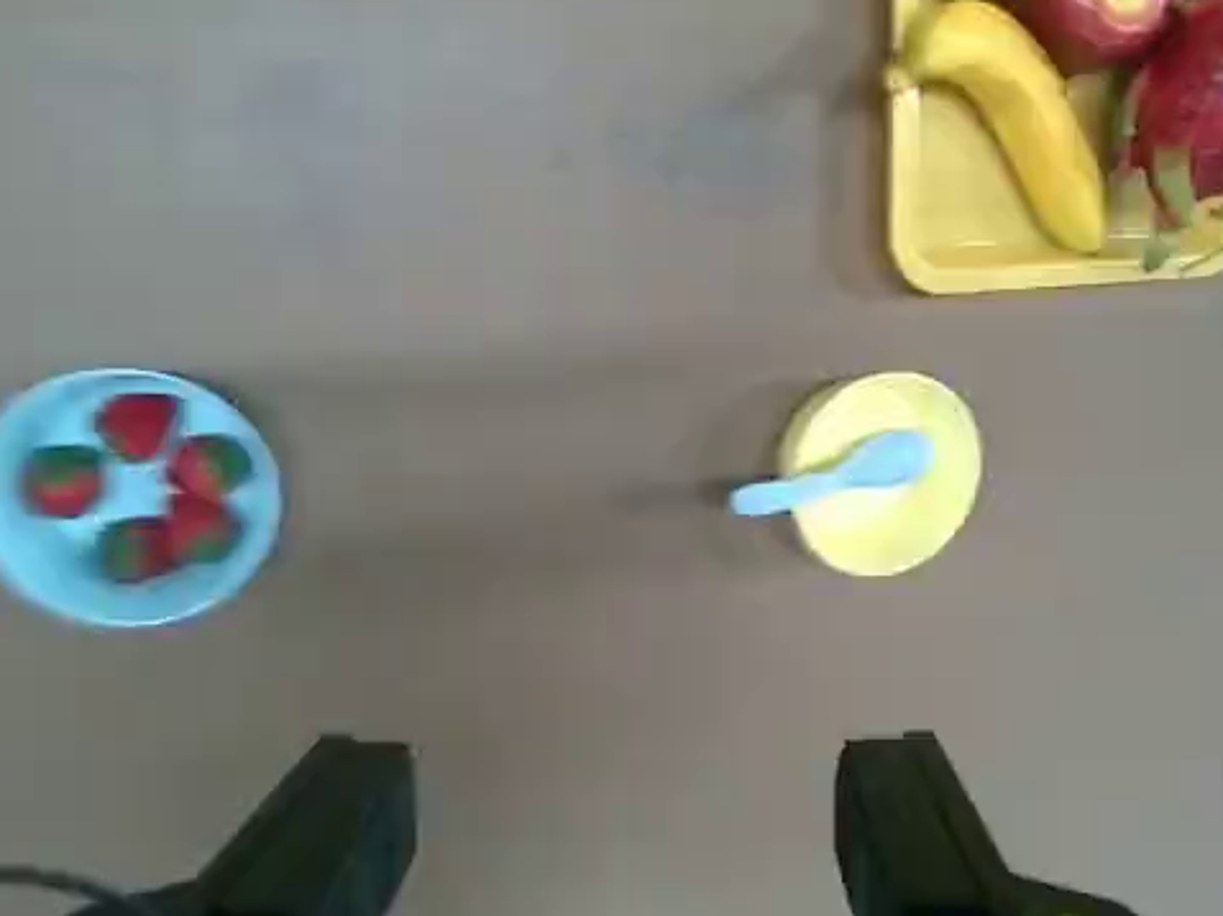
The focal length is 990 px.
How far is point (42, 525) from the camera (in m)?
0.447
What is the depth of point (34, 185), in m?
0.436
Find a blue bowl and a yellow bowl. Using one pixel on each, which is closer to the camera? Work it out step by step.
Blue bowl: pixel (118, 495), depth ≈ 46.4 cm
Yellow bowl: pixel (904, 536), depth ≈ 58.2 cm
Comparison: 46.4 < 58.2
Answer: blue bowl
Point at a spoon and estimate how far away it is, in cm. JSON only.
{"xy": [830, 479], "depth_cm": 54.7}
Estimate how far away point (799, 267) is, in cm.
56.5
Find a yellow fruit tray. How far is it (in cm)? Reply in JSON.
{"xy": [945, 244], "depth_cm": 58.9}
